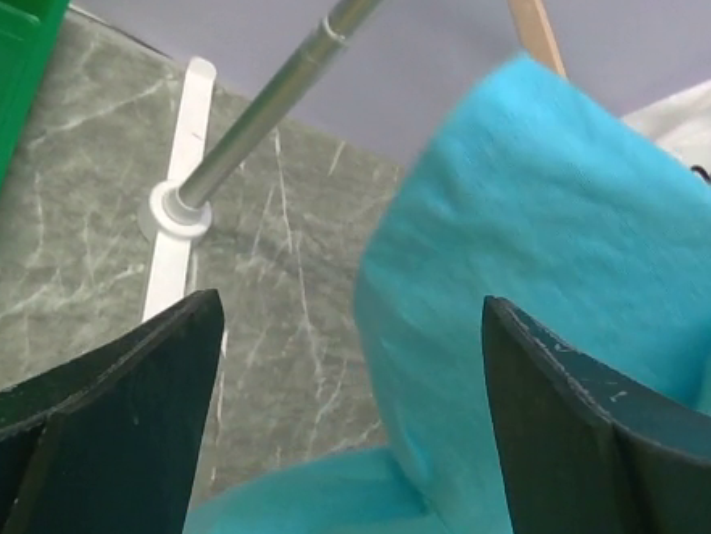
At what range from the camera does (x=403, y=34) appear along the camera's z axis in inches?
25.13

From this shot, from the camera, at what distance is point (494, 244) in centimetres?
18.4

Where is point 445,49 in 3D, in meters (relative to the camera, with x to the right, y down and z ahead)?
(0.096, -0.231, 0.655)

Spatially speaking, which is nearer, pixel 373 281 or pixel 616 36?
pixel 373 281

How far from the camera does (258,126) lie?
443mm

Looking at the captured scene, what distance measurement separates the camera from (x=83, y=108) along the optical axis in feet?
1.828

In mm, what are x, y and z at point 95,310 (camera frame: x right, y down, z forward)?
(-196, 33, 486)

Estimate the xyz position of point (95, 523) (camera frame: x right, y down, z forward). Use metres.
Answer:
(-0.035, 0.035, 0.088)

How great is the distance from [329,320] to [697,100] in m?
0.459

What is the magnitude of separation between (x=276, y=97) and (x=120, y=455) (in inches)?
13.98

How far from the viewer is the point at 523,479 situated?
0.111 meters

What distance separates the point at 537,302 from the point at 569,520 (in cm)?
10.7

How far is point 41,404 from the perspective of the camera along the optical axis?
83 mm

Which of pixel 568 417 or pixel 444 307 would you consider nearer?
pixel 568 417

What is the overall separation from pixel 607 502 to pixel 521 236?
116 millimetres

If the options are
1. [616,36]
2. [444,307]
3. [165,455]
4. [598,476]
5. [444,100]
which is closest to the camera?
[598,476]

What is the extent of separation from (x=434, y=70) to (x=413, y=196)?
526 mm

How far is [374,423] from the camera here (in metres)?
0.588

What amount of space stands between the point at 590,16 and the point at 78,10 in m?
0.510

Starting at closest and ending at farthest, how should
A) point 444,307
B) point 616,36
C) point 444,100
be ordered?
point 444,307, point 616,36, point 444,100

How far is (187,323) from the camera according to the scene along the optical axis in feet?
0.407

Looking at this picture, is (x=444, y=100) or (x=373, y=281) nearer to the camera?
(x=373, y=281)

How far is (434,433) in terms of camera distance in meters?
0.226
